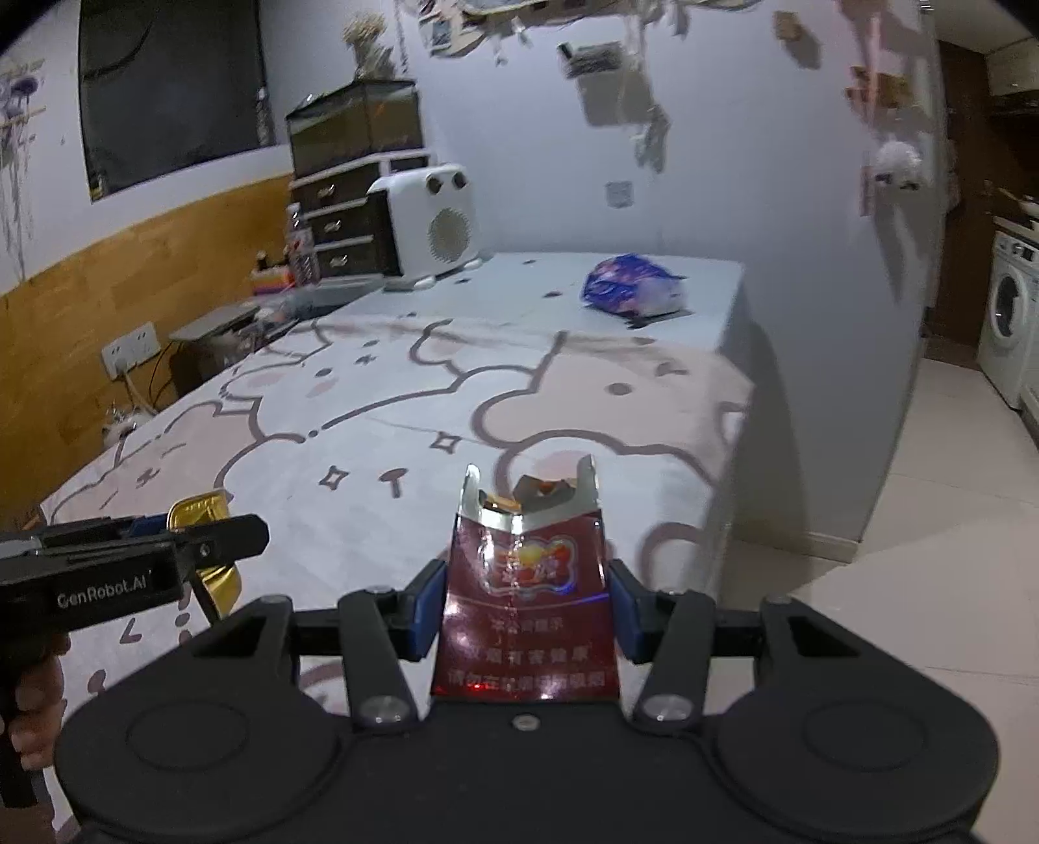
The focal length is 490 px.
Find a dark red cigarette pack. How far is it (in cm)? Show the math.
Position in the image: (526, 598)
Endpoints: (447, 581), (602, 578)
Span in pixels = √((602 − 447)² + (581 − 578)²) = 155 px
Real span ≈ 4.1 cm
Depth = focal length × real span ÷ span in pixels = 490 × 4.1 ÷ 155 = 13.0 cm
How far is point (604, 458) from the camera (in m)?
0.352
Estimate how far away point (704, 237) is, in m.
0.872
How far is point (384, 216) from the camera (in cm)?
79.1
